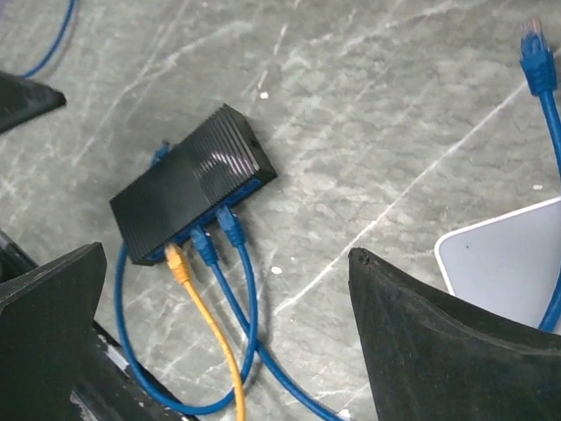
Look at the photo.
As for point column 35, row 357 and point column 310, row 419, the farther away is point column 310, row 419.
The distance from the camera to point column 187, row 272 comes out to 33.8 centimeters.
The camera depth at point column 237, row 323 is 32.6 centimeters.
Comparing point column 62, row 3 with point column 538, row 138, the nearer to the camera is point column 538, row 138.
In the real scene, point column 538, row 138 and point column 62, row 3 are separated by 55.0 centimeters, point to point.
Along the camera's viewing axis, point column 180, row 50 is 40.2 centimeters out.
